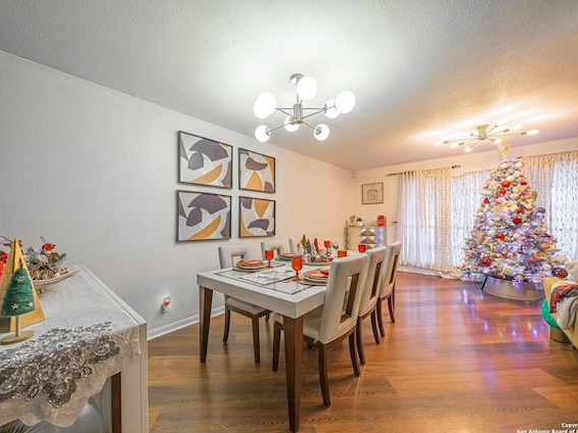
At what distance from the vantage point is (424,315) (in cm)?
292

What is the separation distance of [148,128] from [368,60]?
6.78ft

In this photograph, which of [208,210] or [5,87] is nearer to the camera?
[5,87]

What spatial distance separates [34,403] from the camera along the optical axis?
1.87 feet

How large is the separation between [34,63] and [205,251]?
2098 mm

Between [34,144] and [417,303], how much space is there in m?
4.38

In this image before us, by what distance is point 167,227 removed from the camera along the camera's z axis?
7.90 feet

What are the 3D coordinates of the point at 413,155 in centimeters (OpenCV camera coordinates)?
(229, -113, 445)

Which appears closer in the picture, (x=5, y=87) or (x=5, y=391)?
(x=5, y=391)

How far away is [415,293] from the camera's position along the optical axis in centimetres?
373

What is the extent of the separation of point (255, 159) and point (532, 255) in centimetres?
411

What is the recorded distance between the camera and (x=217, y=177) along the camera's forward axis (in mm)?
2813

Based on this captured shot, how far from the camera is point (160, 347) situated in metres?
2.09

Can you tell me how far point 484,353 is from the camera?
2.11m

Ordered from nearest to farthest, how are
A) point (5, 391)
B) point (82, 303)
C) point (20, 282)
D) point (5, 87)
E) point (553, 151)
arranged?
1. point (5, 391)
2. point (20, 282)
3. point (82, 303)
4. point (5, 87)
5. point (553, 151)

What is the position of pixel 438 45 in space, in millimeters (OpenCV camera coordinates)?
(991, -1148, 1616)

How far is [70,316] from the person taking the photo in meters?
0.83

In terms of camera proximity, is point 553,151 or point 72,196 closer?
point 72,196

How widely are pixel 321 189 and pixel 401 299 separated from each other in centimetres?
235

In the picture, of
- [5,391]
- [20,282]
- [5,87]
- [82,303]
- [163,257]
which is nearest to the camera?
[5,391]

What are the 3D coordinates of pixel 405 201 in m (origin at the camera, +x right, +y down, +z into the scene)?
(2.44, -0.32, 5.07)

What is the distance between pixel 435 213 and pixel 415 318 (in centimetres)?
267

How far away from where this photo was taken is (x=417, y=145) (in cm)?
383
